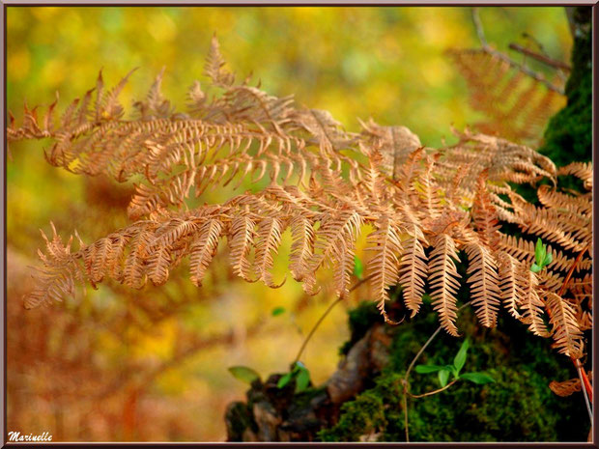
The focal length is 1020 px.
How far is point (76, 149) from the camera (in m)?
0.846
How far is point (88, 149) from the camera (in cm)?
84.9
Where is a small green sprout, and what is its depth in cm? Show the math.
Position in the image: (455, 369)
Edge pixels: (415, 367), (494, 379)
Size in pixels = √((494 - 415)² + (379 - 367)²) = 80 px
Real size ≈ 6.1 cm
Distance from the camera = focal length · real size / size in pixels = 1020 · 6.1 / 80 = 77.8 cm
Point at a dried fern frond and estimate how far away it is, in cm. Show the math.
Position in the image: (316, 204)
Edge pixels: (12, 141), (586, 247)
Size in pixels = √((586 - 12)² + (247 - 141)²) = 584 px
Real size ≈ 43.7 cm
Distance from the camera = focal length · real size / size in pixels = 1020 · 43.7 / 584 = 76.3 cm
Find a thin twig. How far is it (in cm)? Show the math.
Position in the image: (412, 366)
Edge pixels: (406, 441), (468, 301)
Size in pixels = √((468 - 406)² + (441 - 301)²) = 153 px
Real size ≈ 12.2 cm
Distance from the camera = focal length · real size / size in pixels = 1020 · 12.2 / 153 = 81.3 cm
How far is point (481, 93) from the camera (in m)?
1.121
